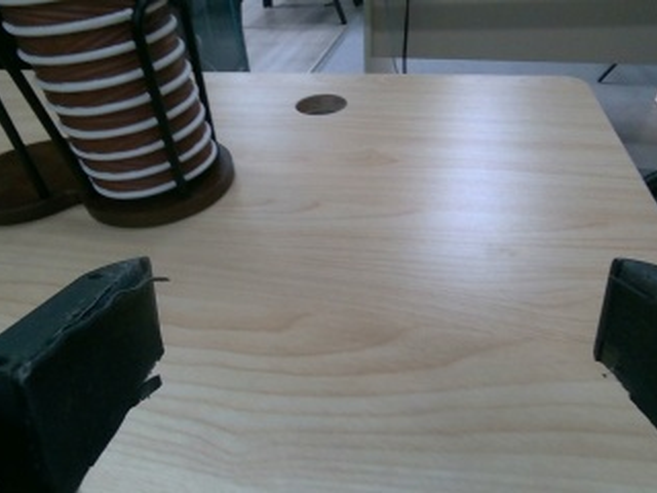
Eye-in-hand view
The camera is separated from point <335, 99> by 43.6 centimetres.
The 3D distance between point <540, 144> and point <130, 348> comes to 34.3 centimetres.
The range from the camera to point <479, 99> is 41.2 centimetres.
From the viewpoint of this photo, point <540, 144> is 34.0 centimetres away.
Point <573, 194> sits 28.8 centimetres from the camera.
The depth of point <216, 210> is 30.4 centimetres.
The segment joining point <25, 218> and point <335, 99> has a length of 27.9 centimetres.
